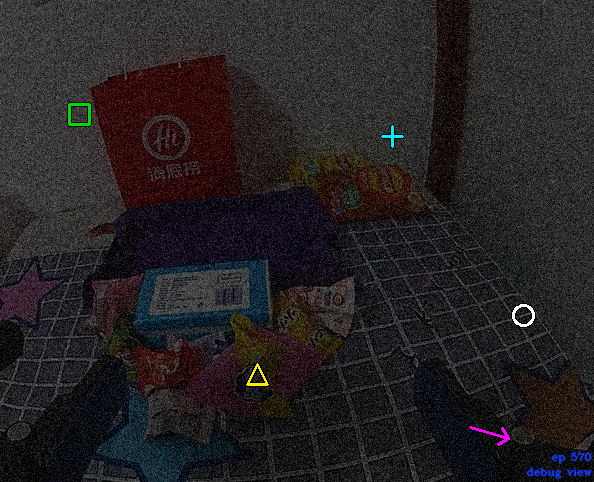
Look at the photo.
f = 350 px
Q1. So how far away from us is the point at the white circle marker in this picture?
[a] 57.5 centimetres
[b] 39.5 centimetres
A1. b

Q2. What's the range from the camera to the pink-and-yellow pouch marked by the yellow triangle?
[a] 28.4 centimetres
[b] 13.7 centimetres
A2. a

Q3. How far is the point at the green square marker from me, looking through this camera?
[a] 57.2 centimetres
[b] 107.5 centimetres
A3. a

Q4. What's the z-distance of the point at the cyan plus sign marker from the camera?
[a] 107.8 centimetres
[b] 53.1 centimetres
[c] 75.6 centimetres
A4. c

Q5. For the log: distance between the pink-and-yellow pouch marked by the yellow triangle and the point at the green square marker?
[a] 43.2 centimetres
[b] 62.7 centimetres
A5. b

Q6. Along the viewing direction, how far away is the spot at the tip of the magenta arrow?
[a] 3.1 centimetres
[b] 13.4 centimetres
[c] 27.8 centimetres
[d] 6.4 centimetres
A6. d

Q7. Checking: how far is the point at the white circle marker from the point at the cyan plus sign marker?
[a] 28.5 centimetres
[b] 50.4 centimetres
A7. b

